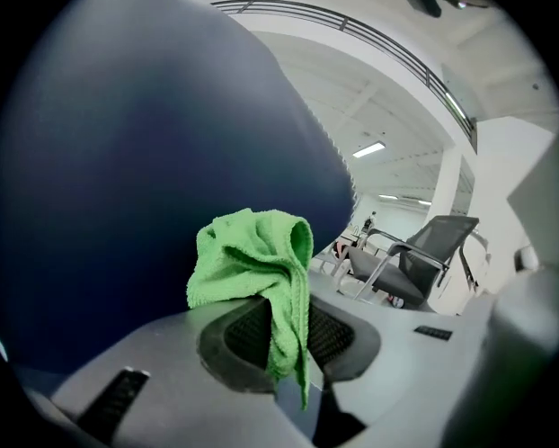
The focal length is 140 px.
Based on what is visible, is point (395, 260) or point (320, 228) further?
point (395, 260)

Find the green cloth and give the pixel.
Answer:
[255,264]

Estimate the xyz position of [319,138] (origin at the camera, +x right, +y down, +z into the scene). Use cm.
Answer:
(4.3, -9.2, 13.0)

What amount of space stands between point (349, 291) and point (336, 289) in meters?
0.139

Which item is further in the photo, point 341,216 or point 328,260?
point 328,260

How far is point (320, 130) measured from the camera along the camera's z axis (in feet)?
0.432

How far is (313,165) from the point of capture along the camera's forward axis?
12.8 cm

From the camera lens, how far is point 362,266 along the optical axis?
64.8 centimetres

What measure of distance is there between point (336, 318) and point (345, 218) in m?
0.115

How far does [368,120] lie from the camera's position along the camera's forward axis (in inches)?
80.22

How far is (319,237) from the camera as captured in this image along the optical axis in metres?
0.150

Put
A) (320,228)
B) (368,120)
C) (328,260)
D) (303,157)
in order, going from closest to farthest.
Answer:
1. (303,157)
2. (320,228)
3. (328,260)
4. (368,120)

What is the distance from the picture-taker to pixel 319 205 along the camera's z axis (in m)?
0.138

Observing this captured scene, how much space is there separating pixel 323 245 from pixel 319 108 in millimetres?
3431

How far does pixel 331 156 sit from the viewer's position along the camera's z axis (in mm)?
135

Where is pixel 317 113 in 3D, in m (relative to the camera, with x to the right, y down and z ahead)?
(0.868, -2.538, 2.561)

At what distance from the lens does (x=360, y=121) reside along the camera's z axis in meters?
2.191

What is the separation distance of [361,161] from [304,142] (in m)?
5.125
